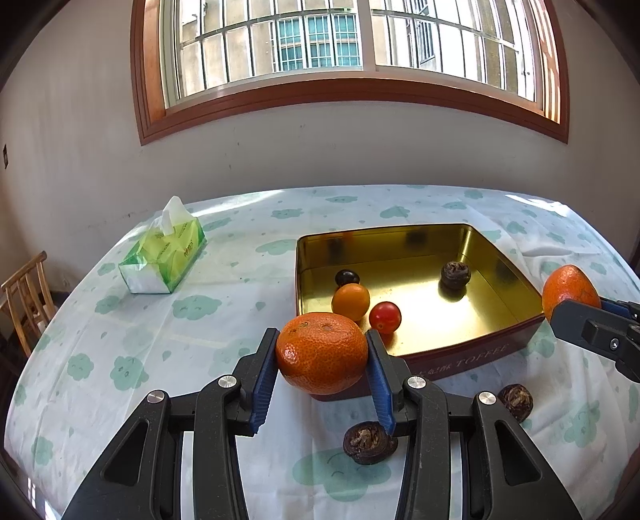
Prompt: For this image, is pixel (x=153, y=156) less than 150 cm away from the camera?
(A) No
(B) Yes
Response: B

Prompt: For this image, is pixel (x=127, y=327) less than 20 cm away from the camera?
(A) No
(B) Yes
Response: A

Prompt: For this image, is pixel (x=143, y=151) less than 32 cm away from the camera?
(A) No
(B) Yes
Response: A

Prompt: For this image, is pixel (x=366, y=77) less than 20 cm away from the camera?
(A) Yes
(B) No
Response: B

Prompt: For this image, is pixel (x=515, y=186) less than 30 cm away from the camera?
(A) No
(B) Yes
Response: A

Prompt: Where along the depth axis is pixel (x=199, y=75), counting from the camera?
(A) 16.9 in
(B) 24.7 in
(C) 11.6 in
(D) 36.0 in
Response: B

